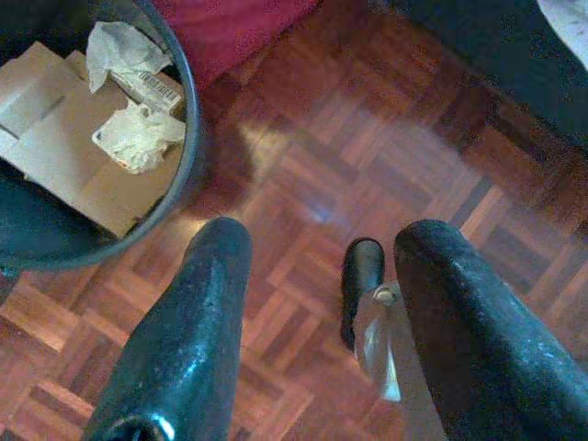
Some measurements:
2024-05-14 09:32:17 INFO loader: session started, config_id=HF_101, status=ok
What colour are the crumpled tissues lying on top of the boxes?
White or off-white
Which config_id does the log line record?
The log line records the config_id HF_101.
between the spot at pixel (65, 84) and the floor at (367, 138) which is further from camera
the floor at (367, 138)
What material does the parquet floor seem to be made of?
Wood
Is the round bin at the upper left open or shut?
Open
